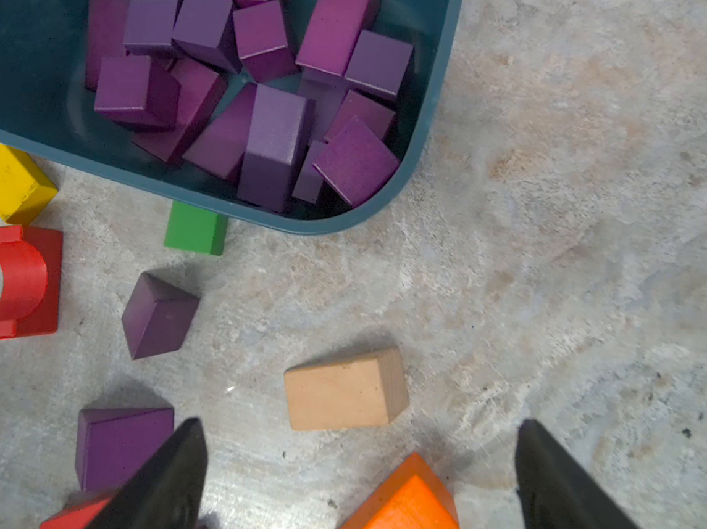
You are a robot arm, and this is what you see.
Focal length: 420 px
Let me know the length of the tan block at column 344, row 394. [m] Tell me briefly.
Answer:
Probably 0.060 meters.
